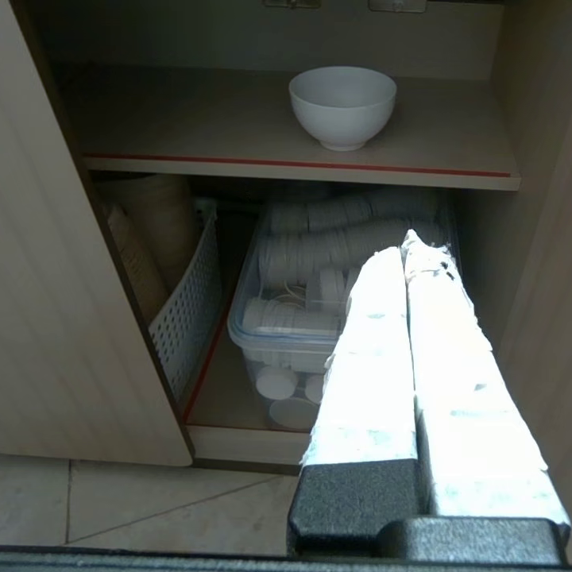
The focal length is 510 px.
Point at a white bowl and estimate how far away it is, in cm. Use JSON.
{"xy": [347, 90], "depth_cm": 59.8}
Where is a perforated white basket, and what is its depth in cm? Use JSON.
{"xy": [188, 314], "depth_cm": 78.7}
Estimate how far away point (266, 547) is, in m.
0.736
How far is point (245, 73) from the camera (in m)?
0.729
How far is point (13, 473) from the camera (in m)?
0.803
